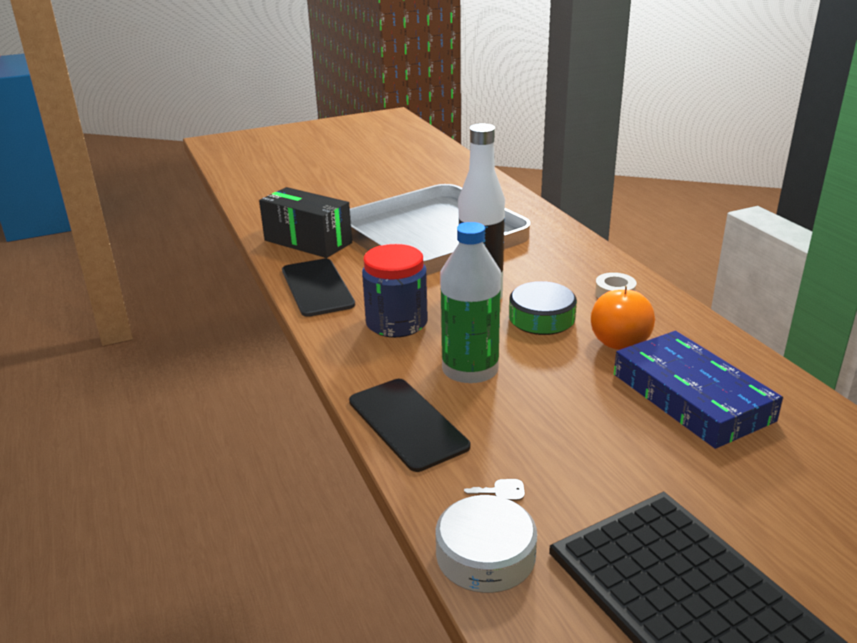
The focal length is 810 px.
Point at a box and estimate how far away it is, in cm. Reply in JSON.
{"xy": [306, 221], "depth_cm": 120.5}
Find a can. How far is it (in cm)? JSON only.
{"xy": [485, 544], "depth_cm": 66.4}
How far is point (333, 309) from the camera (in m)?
1.071
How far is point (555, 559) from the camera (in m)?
0.689
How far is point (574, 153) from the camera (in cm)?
221.7
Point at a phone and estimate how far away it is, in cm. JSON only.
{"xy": [318, 287], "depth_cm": 111.9}
